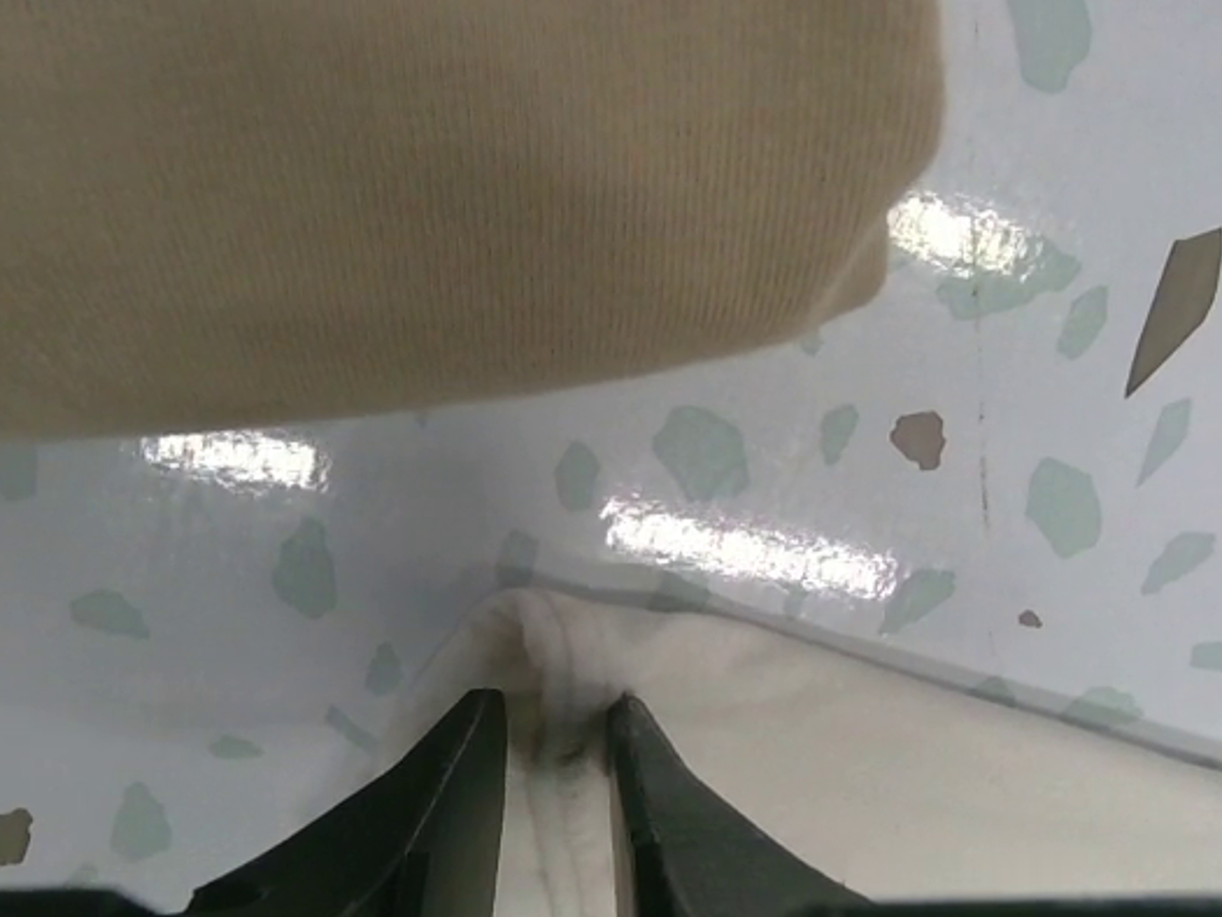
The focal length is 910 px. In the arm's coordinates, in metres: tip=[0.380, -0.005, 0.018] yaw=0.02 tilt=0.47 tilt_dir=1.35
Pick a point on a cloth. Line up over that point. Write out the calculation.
Cloth: pixel (140, 215)
Going straight down, the gripper lands at: (551, 697)
Gap right in the picture ≈ -0.033 m
Gap up in the picture ≈ 0.077 m
Picture right, in the arm's axes = (cos(yaw), sin(yaw)) = (cos(0.02), sin(0.02)) = (1.000, 0.020)
Picture up, in the arm's axes = (-sin(yaw), cos(yaw)) = (-0.020, 1.000)
Move = gap right * picture right + gap up * picture up = -0.033 * (1.000, 0.020) + 0.077 * (-0.020, 1.000) = (-0.035, 0.076) m
Goal = tip + move = (0.380, -0.005) + (-0.035, 0.076) = (0.345, 0.071) m
Length of the move = sqrt((-0.035)^2 + 0.076^2) = 0.084 m
Lined up before moving (within 0.02 m)? 0.084 >= 0.02, so no
